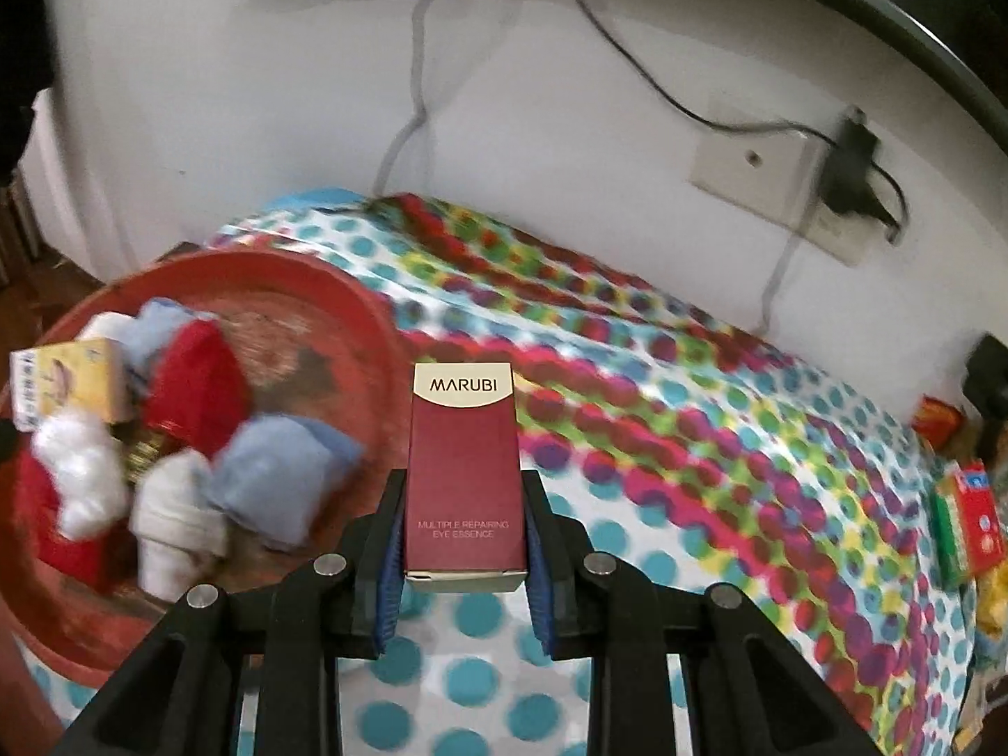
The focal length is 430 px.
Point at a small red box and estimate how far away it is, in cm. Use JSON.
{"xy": [466, 525], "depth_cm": 9.4}
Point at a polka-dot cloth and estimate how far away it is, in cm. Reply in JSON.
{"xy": [706, 459], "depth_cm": 24.6}
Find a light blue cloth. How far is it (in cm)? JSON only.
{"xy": [280, 465], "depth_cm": 17.7}
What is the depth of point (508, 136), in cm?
33.7
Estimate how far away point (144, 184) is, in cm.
63.3
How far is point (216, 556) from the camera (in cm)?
17.0
